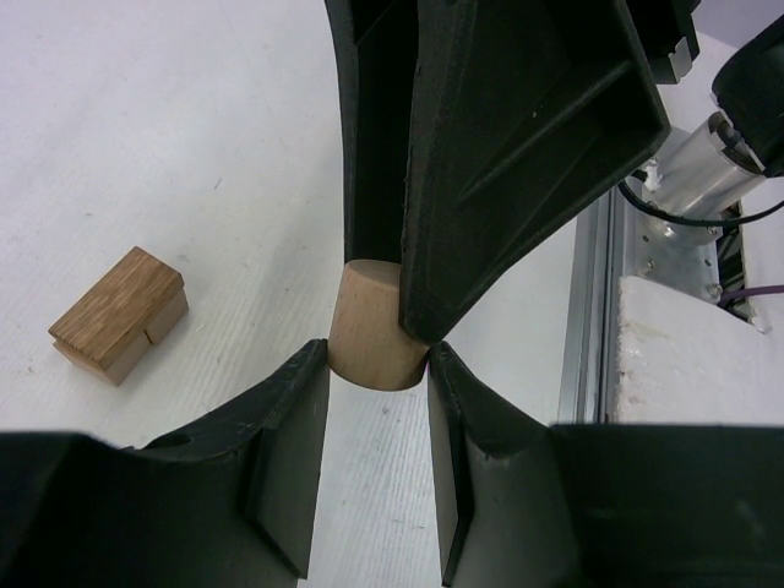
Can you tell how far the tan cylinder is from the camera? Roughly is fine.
About 14 centimetres from the camera.

